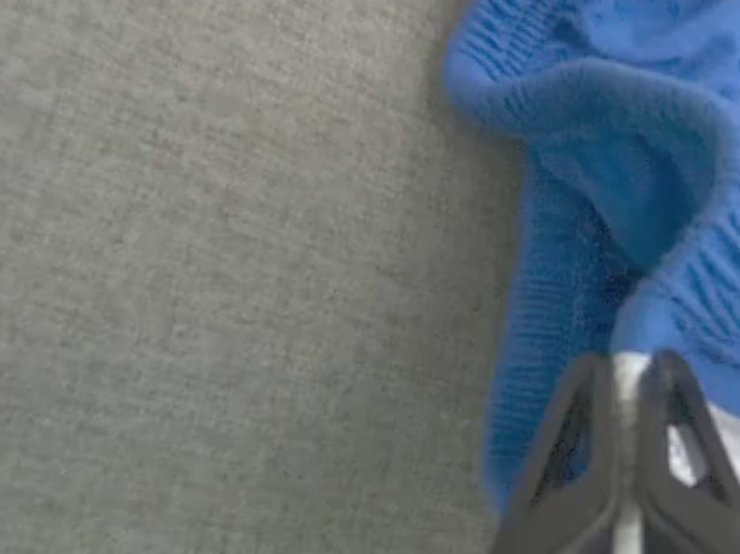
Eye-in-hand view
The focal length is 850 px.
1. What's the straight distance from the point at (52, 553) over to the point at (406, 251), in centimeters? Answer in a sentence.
The distance from the point at (52, 553) to the point at (406, 251) is 7.5 cm.
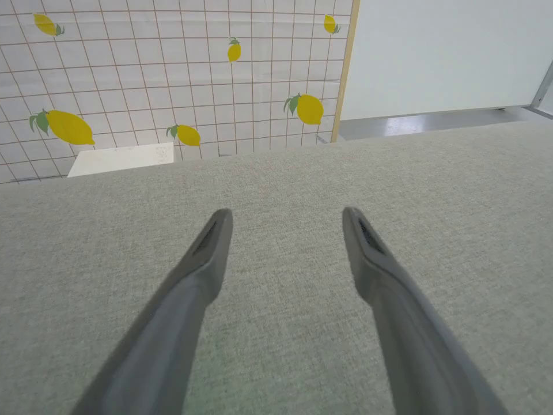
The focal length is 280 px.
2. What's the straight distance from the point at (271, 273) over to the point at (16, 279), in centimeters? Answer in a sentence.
The distance from the point at (271, 273) to the point at (16, 279) is 13.0 cm.
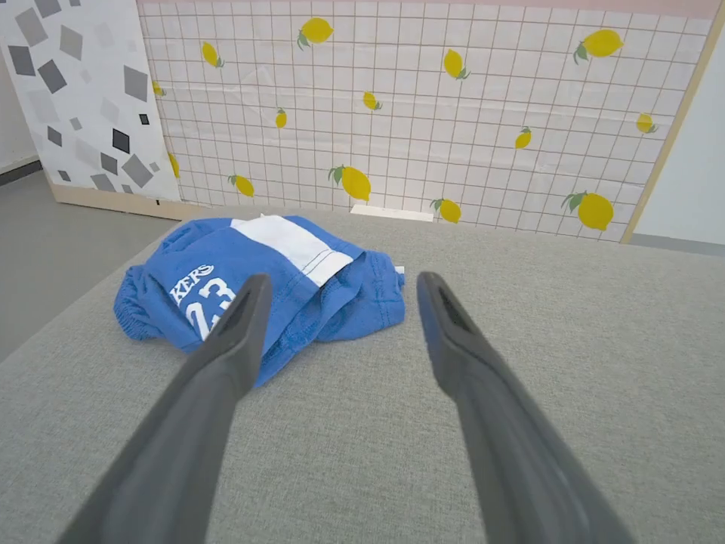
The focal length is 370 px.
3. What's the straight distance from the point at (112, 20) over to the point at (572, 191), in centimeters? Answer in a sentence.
The distance from the point at (112, 20) to the point at (572, 191) is 121.2 cm.
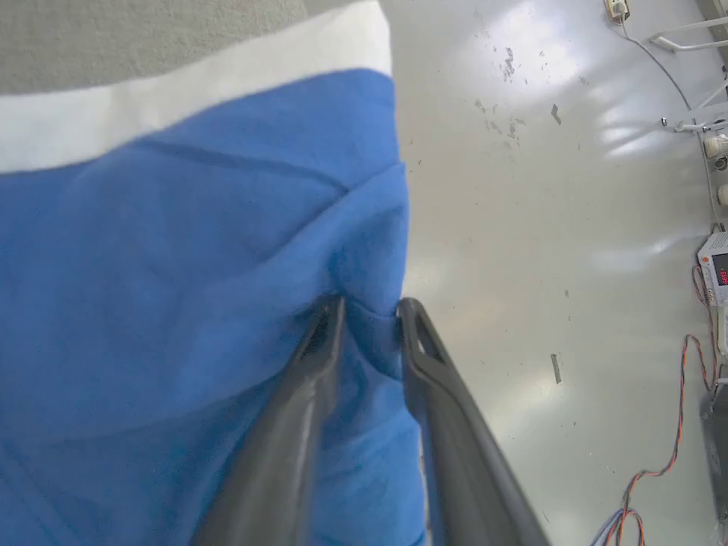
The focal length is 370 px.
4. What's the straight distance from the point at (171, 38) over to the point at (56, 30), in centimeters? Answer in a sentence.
The distance from the point at (171, 38) to the point at (56, 30) is 4.3 cm.
